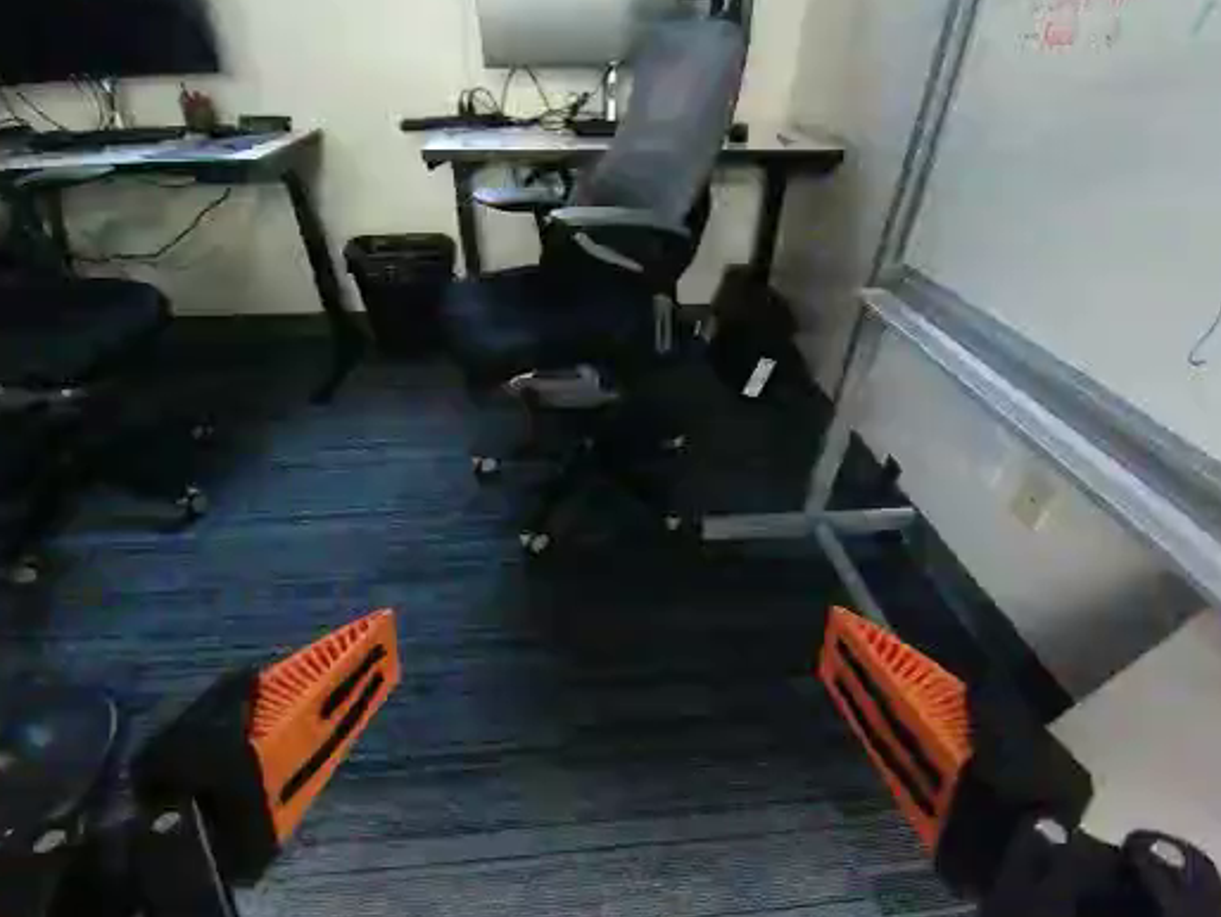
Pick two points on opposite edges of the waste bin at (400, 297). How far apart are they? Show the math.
True size ≈ 43.3 cm
Endpoints: (400, 236), (400, 355)
Apparent size = 355 − 236 = 119 px
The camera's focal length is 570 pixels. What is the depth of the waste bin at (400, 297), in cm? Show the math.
Depth = focal length × true size ÷ apparent size = 570 × 43.3 ÷ 119 = 207.4 cm
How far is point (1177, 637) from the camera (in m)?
0.707
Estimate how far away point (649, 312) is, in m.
1.223
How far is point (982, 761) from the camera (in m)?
0.116
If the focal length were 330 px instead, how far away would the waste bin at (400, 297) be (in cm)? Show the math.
Depth = focal length × true size ÷ apparent size = 330 × 43.3 ÷ 119 = 120.1 cm
